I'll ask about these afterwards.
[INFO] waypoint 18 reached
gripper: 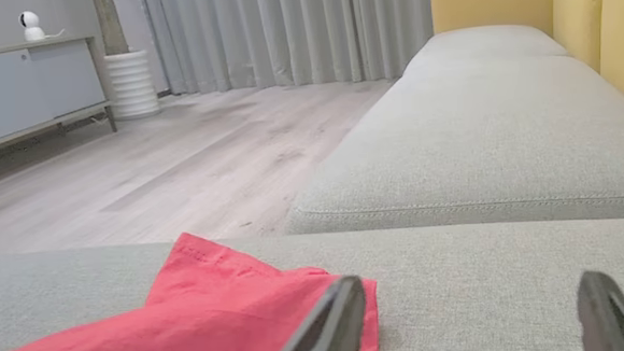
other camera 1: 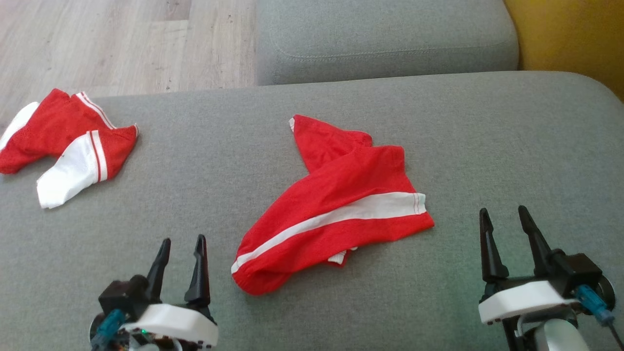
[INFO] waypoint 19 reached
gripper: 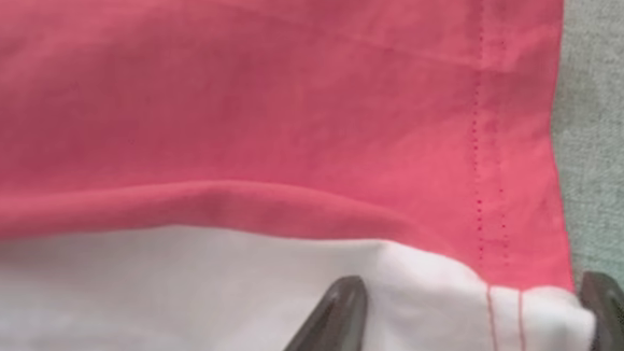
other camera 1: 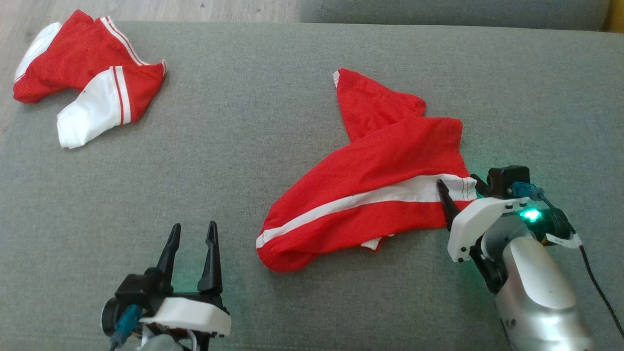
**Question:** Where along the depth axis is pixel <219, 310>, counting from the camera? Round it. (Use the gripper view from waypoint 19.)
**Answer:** The camera is separated from pixel <219, 310> by 0.1 metres.

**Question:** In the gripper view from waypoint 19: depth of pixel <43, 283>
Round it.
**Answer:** Seen from the camera, pixel <43, 283> lies at a depth of 0.1 metres.

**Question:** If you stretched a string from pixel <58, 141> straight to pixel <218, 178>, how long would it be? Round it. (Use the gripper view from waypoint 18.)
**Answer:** Pixel <58, 141> and pixel <218, 178> are 1.5 metres apart.

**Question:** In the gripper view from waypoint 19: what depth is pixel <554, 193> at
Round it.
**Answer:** The depth of pixel <554, 193> is 0.1 metres.

